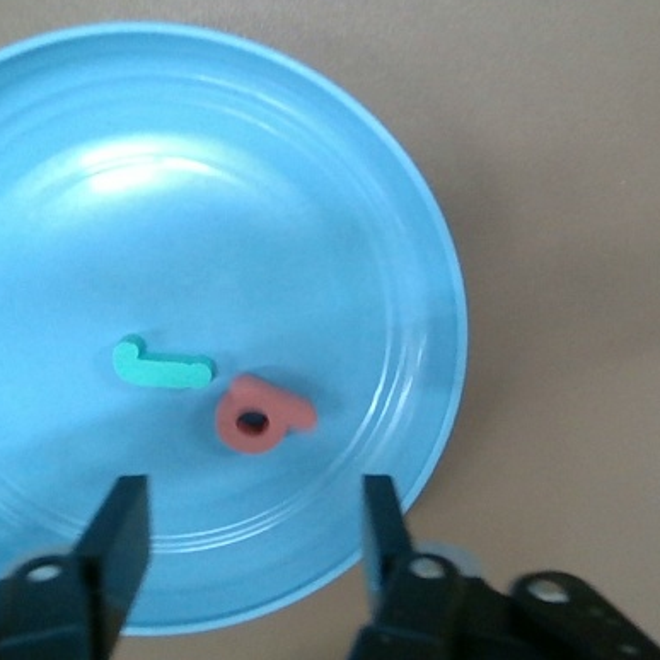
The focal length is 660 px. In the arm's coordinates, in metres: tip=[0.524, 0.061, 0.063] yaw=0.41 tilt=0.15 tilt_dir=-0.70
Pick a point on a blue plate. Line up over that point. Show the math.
Blue plate: pixel (166, 183)
Where the gripper would land: (252, 405)
Gap right in the picture ≈ -0.026 m
Gap up in the picture ≈ 0.073 m
Picture right, in the arm's axes = (cos(yaw), sin(yaw)) = (cos(0.41), sin(0.41)) = (0.917, 0.399)
Picture up, in the arm's axes = (-sin(yaw), cos(yaw)) = (-0.399, 0.917)
Move = gap right × picture right + gap up × picture up = -0.026 × (0.917, 0.399) + 0.073 × (-0.399, 0.917) = (-0.053, 0.057) m
Target = tip + move = (0.524, 0.061) + (-0.053, 0.057) = (0.471, 0.118) m
Distance to move = √((-0.053)² + 0.057²) = 0.078 m
Lined up before moving (within 0.02 m)? 0.078 ≥ 0.02, so no
